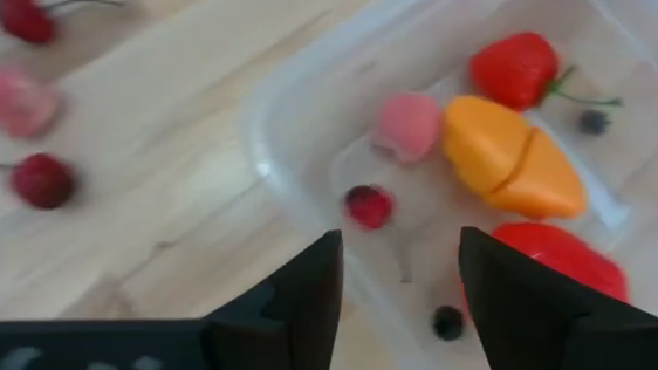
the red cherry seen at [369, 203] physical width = 2.2 centimeters
